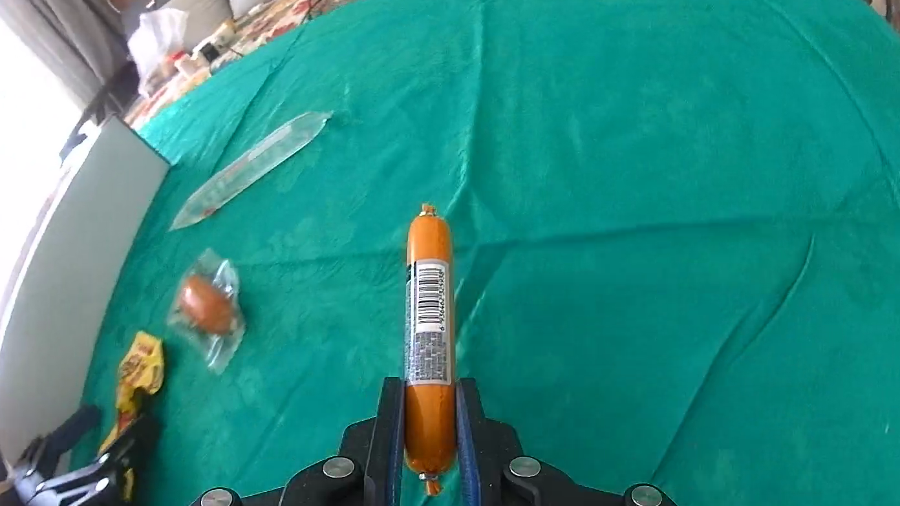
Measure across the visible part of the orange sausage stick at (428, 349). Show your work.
True size ≈ 1.4 cm
Opposite edges: (405, 349), (453, 349)
Apparent size = 453 - 405 = 48 px
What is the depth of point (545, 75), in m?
0.195
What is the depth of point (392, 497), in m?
0.070
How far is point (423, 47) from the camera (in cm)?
25.9
